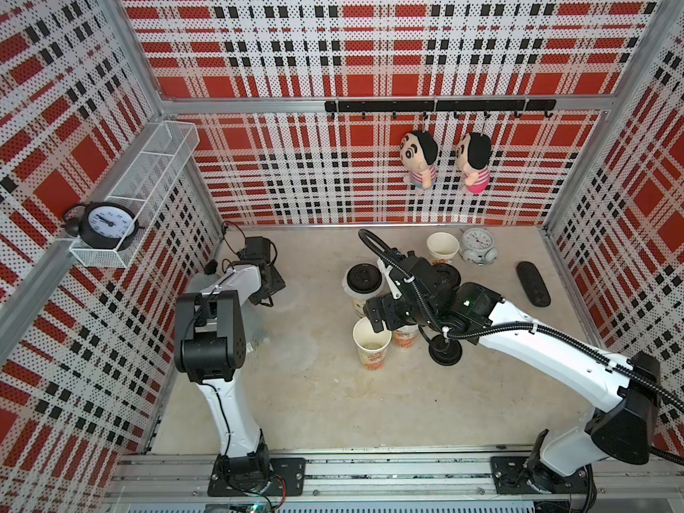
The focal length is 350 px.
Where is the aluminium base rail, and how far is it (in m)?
(672, 488), 0.735 m
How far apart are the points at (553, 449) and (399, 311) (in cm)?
36.1
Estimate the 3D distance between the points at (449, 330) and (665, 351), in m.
0.635
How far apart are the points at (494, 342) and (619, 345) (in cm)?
68.1
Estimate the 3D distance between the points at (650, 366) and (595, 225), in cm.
73.0
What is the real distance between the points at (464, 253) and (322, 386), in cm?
59.0
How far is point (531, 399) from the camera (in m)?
0.853
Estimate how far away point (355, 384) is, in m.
0.884
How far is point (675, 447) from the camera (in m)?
0.770
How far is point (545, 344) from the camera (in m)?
0.463
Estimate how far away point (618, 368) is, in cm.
42.3
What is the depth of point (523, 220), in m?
1.254
